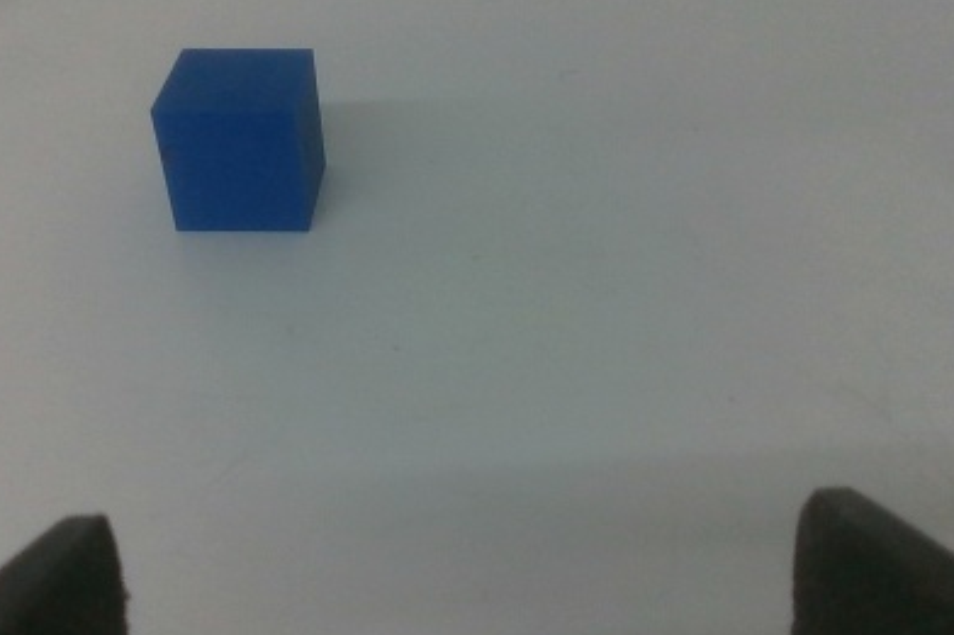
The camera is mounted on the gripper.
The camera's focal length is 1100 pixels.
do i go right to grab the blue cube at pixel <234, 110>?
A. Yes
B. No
B. No
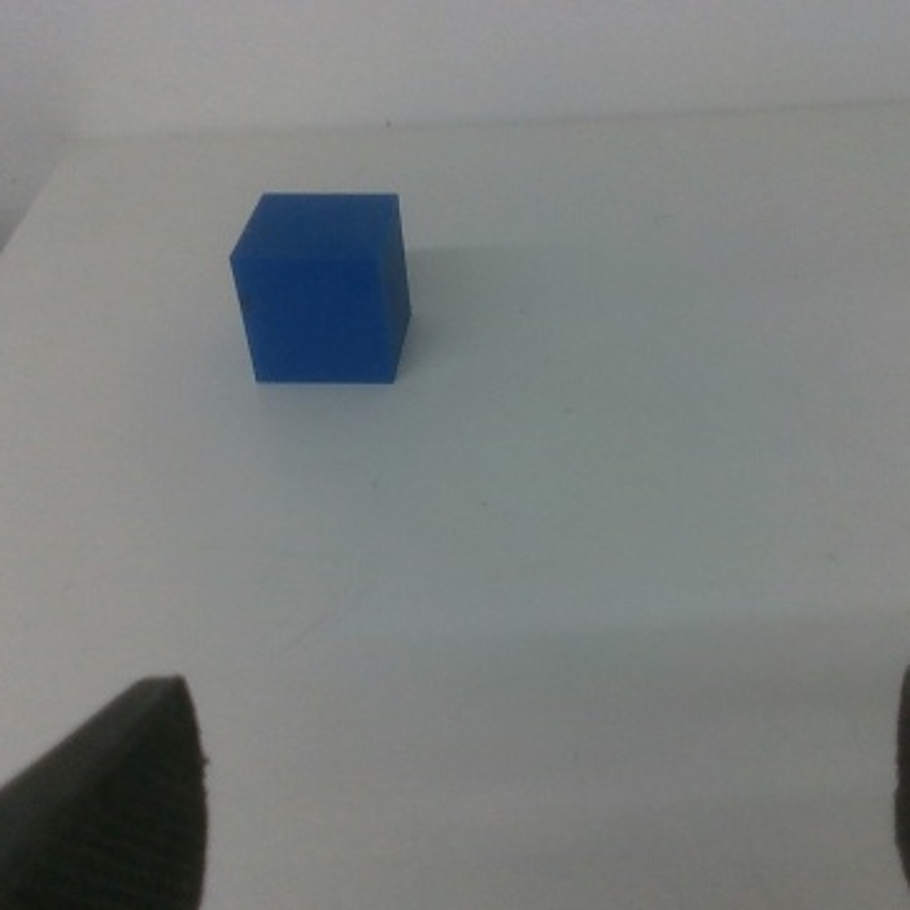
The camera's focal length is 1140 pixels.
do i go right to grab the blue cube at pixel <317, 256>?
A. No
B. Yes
A. No
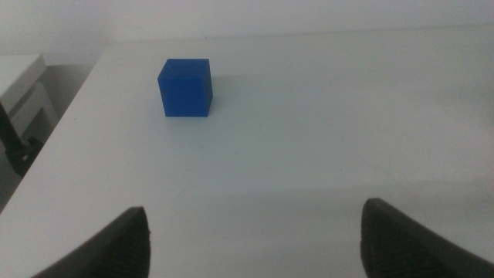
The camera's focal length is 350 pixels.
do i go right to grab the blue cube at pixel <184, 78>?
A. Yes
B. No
B. No
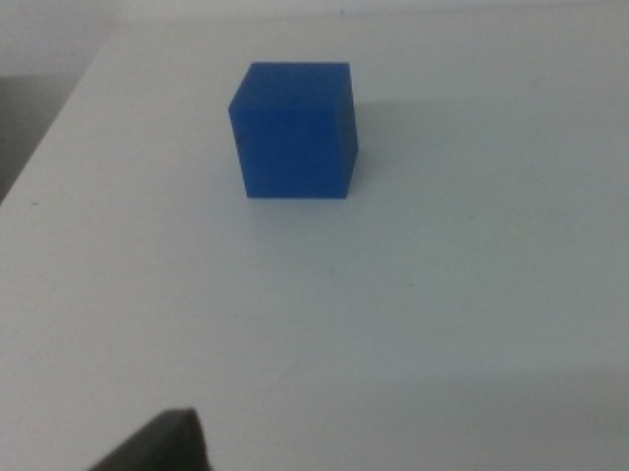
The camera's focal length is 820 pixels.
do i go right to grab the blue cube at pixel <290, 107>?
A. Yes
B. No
B. No
